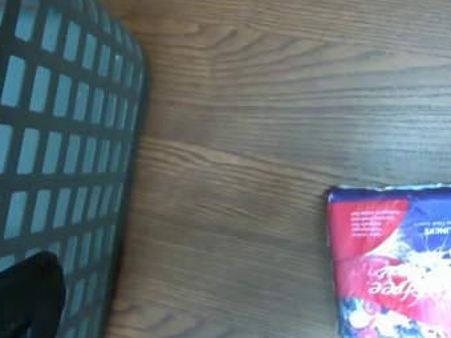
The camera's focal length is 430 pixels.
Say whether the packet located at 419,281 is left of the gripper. Nope.
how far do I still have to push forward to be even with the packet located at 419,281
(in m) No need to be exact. About 0.17m.
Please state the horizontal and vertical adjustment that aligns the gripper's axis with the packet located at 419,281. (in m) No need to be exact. Right by 0.11m, down by 0.18m.
